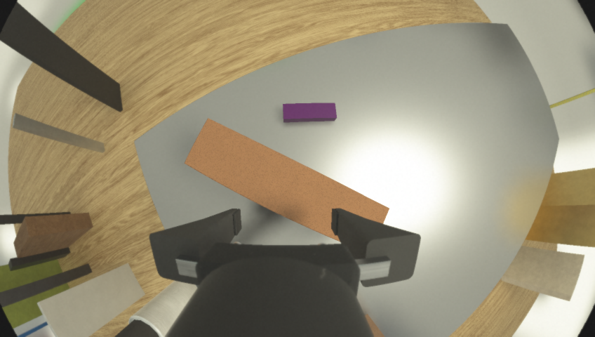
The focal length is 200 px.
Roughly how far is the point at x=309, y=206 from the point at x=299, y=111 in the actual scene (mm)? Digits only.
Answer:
147
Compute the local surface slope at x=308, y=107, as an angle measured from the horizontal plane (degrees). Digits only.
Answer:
0
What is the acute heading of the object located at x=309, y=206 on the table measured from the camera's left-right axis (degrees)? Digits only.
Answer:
26
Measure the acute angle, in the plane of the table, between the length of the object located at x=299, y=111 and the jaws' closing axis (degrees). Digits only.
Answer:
3
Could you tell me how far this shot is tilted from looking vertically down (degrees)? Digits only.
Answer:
7
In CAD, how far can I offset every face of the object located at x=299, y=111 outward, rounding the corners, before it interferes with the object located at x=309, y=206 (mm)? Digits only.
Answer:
57
